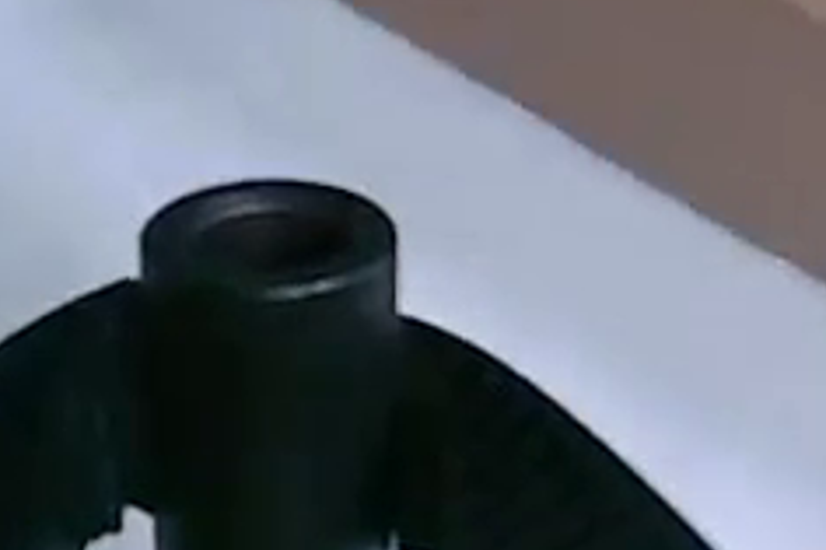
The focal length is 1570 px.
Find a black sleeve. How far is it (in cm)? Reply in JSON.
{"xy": [267, 506], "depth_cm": 12.8}
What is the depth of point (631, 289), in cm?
26.5
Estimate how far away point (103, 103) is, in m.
0.286
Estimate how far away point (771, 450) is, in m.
0.250
